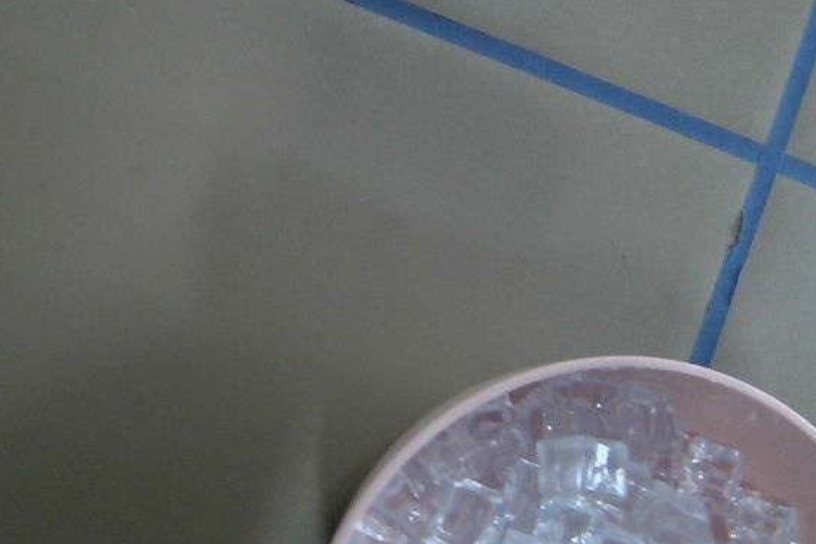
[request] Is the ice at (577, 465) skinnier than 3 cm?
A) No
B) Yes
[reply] B)
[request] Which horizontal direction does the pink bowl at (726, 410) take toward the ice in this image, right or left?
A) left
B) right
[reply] A)
